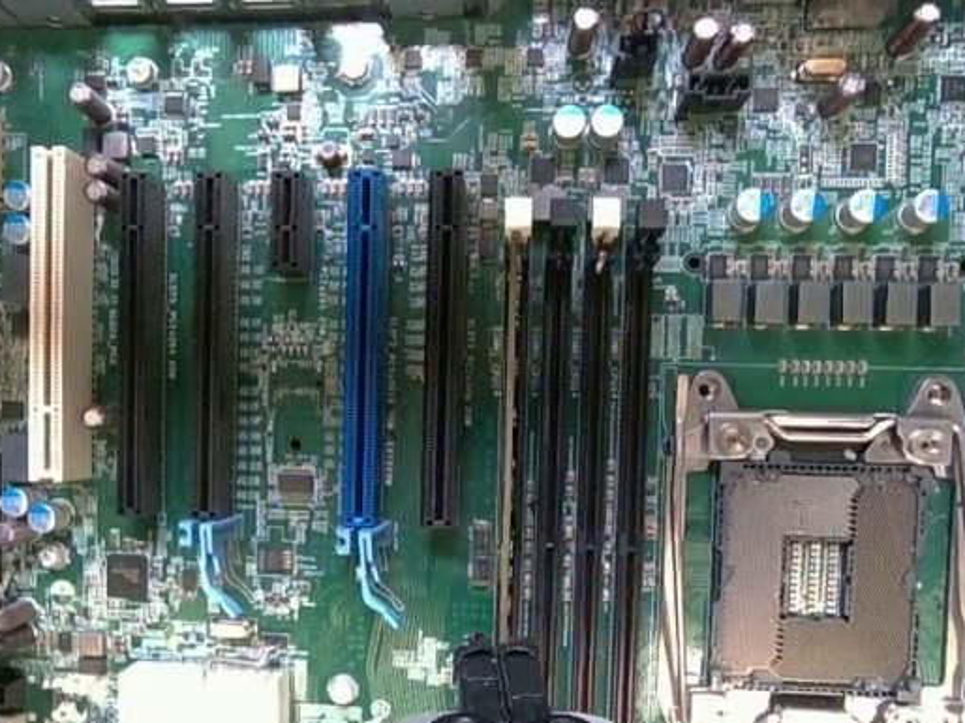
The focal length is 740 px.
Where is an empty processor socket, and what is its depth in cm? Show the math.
Position in the image: (813, 566)
Edges: (811, 685), (822, 468)
Size in pixels = sqrt((822 - 811)^2 + (685 - 468)^2) = 217 px
Physical size ≈ 5.5 cm
Distance from the camera = focal length * physical size / size in pixels = 740 * 5.5 / 217 = 18.8 cm
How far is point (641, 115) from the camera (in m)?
0.19
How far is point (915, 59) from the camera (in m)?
0.18
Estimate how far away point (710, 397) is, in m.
0.19
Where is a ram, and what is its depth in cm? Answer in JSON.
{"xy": [511, 432], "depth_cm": 19.1}
